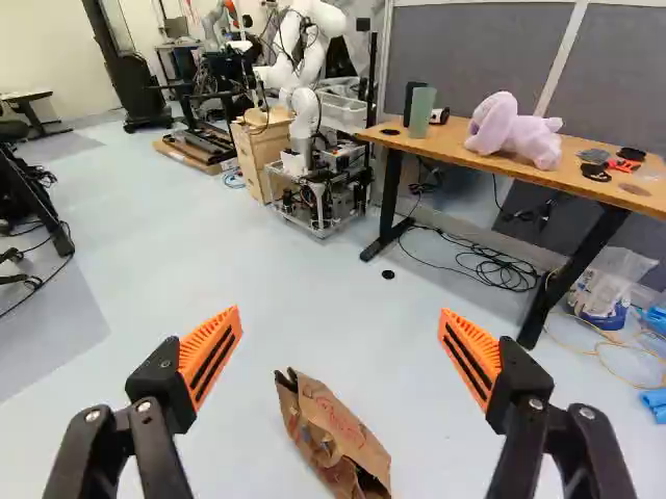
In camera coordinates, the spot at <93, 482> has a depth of 7.9 cm.
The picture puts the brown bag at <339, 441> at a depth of 58.4 cm.
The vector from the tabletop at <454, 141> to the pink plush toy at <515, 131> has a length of 26.8 cm.
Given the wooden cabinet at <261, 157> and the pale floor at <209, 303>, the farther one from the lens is the wooden cabinet.
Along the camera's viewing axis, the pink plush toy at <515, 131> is 79.7 cm out.
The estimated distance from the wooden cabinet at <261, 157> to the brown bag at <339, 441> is 175.1 cm.
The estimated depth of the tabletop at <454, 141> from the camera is 103.6 cm.
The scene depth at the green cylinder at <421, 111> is 105.3 cm.
